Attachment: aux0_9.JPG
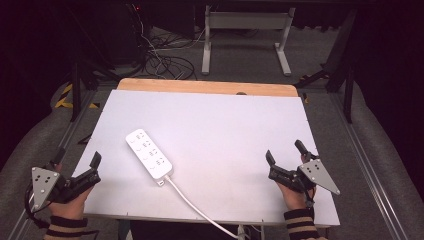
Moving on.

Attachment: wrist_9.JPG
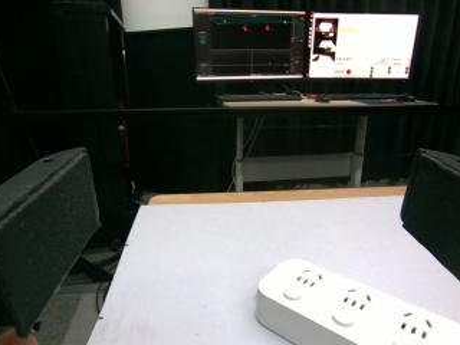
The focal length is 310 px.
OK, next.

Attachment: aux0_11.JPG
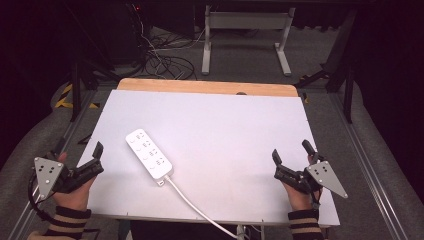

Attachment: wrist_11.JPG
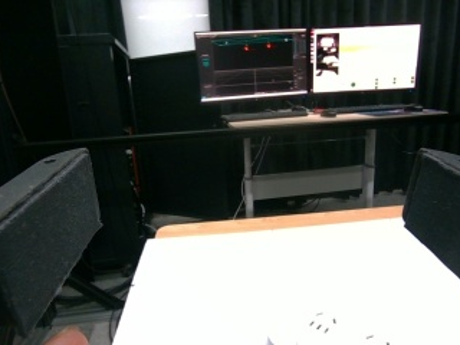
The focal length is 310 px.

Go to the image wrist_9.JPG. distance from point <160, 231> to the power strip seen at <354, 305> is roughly 0.3 meters
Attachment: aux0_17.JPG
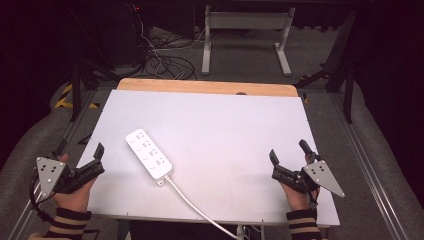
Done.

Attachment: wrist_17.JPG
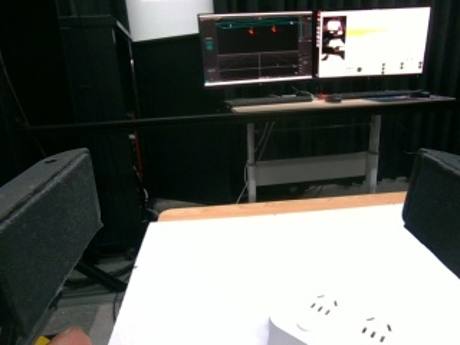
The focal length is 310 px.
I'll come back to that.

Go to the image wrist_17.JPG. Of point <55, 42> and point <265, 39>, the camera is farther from point <265, 39>.
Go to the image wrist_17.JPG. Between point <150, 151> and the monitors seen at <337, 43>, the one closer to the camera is the monitors seen at <337, 43>.
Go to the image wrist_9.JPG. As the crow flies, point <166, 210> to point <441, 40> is 2.8 meters.
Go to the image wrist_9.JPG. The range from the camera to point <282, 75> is 1.8 meters.
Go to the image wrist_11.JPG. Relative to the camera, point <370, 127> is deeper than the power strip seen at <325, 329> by 1.0 meters.
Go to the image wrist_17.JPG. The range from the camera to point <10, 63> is 1.1 meters.
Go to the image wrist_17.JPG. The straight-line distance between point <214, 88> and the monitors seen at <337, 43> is 0.7 meters.
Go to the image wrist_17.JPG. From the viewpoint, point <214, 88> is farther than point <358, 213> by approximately 1.3 meters.
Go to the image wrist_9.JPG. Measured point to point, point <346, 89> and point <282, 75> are 0.8 meters apart.
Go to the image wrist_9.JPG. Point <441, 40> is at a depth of 2.4 meters.
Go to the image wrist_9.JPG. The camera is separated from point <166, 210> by 0.5 meters.
